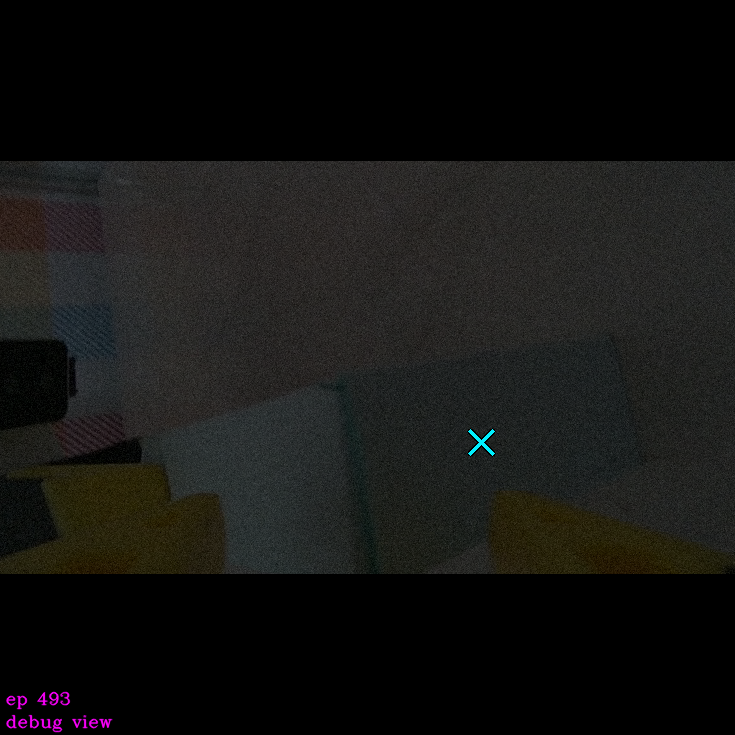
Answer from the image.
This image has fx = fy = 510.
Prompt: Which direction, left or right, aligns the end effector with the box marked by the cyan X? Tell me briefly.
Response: Right, judging by the image.

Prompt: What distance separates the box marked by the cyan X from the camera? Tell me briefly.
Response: The depth is 4.4 inches.

